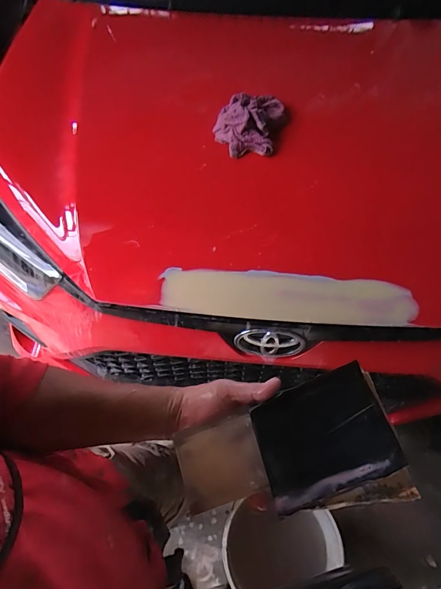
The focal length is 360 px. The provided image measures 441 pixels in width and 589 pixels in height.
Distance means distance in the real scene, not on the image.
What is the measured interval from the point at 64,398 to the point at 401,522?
4.262ft

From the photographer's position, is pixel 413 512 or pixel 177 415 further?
pixel 413 512

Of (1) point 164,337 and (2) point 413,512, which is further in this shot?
(2) point 413,512

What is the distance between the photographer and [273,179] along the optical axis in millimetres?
677

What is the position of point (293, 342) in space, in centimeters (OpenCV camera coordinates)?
(13.9, 9.2, 68.7)

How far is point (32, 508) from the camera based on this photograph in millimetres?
277

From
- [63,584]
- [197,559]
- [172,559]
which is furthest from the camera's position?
[197,559]

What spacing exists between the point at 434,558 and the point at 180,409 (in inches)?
48.93

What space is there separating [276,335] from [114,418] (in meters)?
0.35

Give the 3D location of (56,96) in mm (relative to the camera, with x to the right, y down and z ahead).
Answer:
(-554, -665, 1209)

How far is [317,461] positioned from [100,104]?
52.57 inches

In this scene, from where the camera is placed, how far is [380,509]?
1.22 metres

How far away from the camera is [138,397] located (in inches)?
16.70

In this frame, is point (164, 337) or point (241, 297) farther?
point (164, 337)

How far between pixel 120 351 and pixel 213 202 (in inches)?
15.68

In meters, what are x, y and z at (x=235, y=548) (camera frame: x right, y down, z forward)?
(0.040, 0.681, 0.962)

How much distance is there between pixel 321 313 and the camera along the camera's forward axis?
24.87 inches

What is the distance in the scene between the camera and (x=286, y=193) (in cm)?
66.9

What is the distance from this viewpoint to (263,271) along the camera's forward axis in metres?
0.63

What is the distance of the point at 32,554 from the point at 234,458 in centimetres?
19.9

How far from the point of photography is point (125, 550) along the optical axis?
1.134 ft

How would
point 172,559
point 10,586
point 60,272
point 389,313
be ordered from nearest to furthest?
point 10,586
point 172,559
point 389,313
point 60,272

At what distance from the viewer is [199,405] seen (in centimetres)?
41.7
